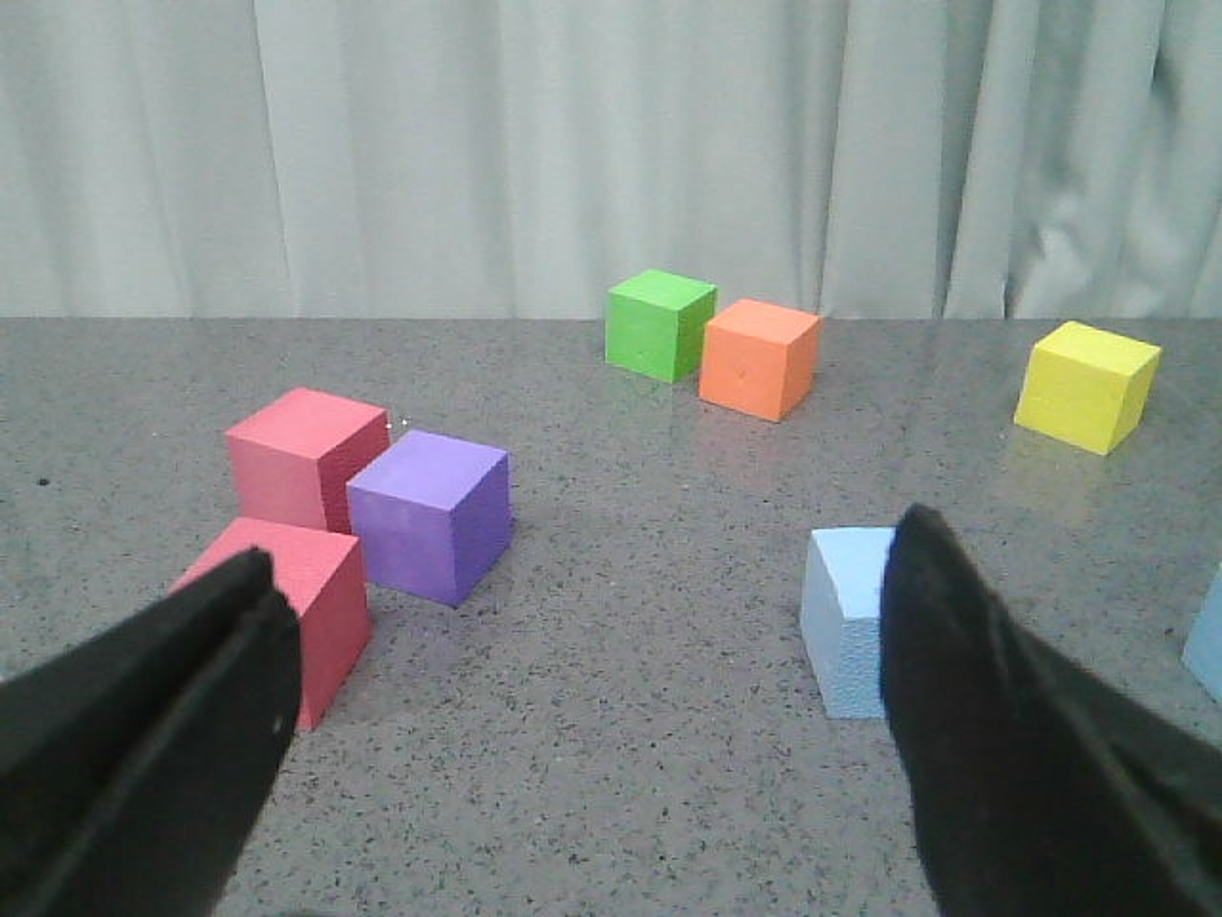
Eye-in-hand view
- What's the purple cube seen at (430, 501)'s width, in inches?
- Probably around 3.5 inches.
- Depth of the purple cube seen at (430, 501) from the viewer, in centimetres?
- The camera is 45.3 centimetres from the purple cube seen at (430, 501).
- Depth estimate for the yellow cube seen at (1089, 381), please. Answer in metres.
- 0.607 metres or so.
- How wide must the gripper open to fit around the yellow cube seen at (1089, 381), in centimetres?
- My estimate is 7.6 centimetres.
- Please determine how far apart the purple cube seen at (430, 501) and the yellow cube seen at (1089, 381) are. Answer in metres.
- Just about 0.428 metres.
